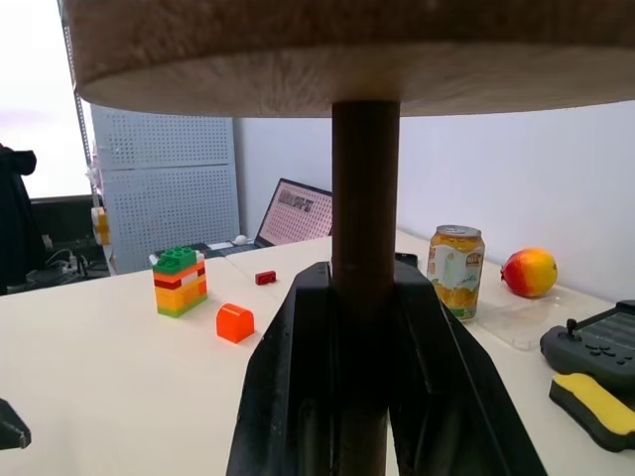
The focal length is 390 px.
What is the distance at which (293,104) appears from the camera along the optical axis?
7.3 cm

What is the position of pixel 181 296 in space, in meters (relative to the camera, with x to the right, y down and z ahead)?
(-0.170, 0.075, 0.505)

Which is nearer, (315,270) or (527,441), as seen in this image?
(527,441)

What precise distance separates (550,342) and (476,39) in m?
0.45

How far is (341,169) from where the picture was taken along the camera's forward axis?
0.231ft

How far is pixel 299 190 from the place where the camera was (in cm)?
114.3

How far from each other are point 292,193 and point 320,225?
0.19 metres

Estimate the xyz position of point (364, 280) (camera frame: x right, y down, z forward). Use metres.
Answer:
(0.010, 0.008, 0.072)

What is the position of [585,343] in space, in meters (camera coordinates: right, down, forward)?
(0.276, 0.107, 0.391)

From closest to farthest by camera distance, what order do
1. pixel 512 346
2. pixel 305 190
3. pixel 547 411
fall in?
pixel 547 411 < pixel 512 346 < pixel 305 190

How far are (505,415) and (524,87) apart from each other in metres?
0.05

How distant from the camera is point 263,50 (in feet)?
0.14

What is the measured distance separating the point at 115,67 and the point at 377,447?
0.08m

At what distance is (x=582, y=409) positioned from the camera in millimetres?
327

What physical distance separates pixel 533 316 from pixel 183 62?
57.2cm

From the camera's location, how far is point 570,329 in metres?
0.41

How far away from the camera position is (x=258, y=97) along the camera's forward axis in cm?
6.5

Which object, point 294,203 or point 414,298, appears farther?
point 294,203

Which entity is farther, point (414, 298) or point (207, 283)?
point (207, 283)

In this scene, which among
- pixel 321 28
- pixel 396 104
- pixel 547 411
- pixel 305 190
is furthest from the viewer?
pixel 305 190

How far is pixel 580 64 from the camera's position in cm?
4.9

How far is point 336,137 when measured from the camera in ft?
0.23

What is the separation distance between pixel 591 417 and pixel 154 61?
15.99 inches
